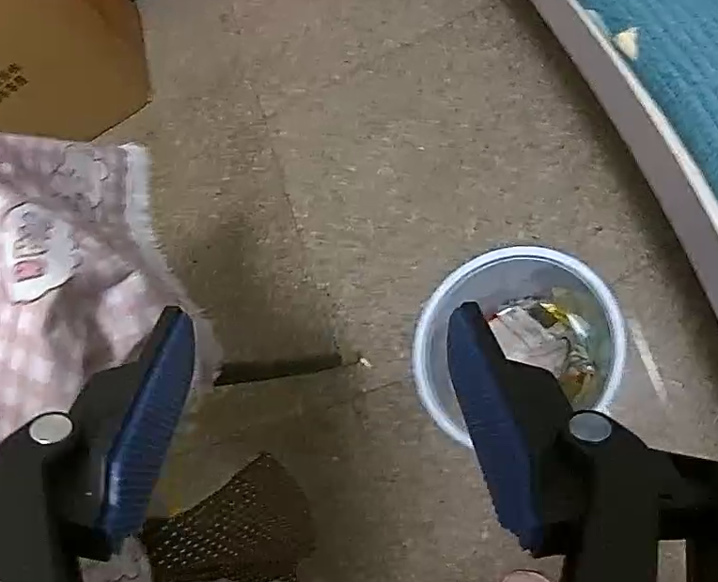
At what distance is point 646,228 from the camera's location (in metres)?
0.852

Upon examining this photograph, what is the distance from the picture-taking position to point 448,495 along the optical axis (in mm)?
886

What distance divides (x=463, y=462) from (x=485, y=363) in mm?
841

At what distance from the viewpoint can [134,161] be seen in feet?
2.167

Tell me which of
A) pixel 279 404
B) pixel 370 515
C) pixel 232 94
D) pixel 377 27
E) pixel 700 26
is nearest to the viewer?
pixel 700 26

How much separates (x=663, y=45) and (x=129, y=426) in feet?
1.899

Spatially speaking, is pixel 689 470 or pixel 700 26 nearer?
pixel 689 470

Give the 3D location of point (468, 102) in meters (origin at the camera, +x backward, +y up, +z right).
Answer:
(-1.000, 0.335, 0.202)

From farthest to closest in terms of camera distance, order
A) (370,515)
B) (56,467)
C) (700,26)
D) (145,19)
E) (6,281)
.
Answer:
(145,19), (370,515), (700,26), (6,281), (56,467)

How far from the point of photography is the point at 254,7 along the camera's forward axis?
122.6 cm

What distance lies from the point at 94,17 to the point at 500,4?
0.898m

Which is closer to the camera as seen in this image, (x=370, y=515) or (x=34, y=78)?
(x=370, y=515)

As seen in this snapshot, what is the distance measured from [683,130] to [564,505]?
518 millimetres

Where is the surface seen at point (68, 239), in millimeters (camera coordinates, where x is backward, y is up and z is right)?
(-362, 29, -198)

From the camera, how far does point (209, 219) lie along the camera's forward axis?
1.142 meters

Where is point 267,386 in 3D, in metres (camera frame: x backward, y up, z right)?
(-1.028, -0.174, -0.161)

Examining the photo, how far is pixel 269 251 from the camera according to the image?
107.9cm

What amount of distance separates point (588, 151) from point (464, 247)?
0.877 feet

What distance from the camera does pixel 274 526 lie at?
75.7cm

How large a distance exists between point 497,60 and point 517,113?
0.387 feet

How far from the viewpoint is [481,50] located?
1.008m

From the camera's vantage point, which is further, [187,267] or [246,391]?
[187,267]

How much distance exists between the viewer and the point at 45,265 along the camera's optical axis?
1.083ft
